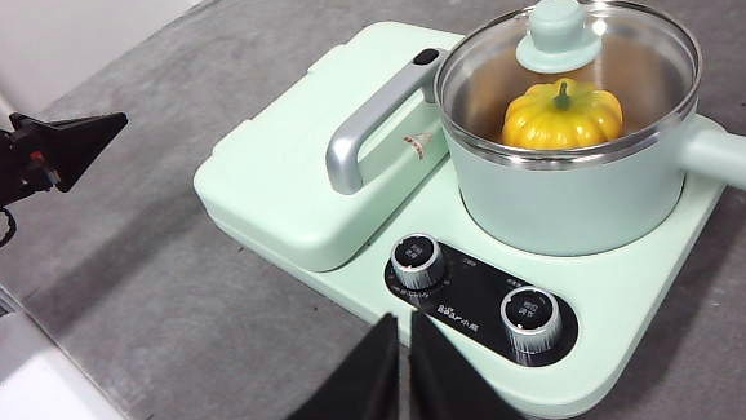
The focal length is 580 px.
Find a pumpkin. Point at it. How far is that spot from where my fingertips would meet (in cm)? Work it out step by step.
Where the fingertips would meet: at (406, 332), depth ≈ 12.3 cm
Pumpkin: at (563, 114), depth ≈ 38.9 cm
Forward = object depth − fingertip depth = 38.9 − 12.3 = 26.6 cm
Right of the fingertips ≈ 10.7 cm
Down from the fingertips ≈ -8.2 cm
Distance = √(forward² + right² + down²) = √(26.6² + 10.7² + (-8.2)²) = 29.8 cm
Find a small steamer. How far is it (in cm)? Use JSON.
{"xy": [573, 188], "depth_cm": 32.9}
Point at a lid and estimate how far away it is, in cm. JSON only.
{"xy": [565, 45], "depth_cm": 33.1}
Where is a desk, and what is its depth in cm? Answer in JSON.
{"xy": [173, 310], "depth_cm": 50.1}
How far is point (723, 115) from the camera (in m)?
0.496
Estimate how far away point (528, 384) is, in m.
0.322
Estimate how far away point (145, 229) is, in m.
0.586
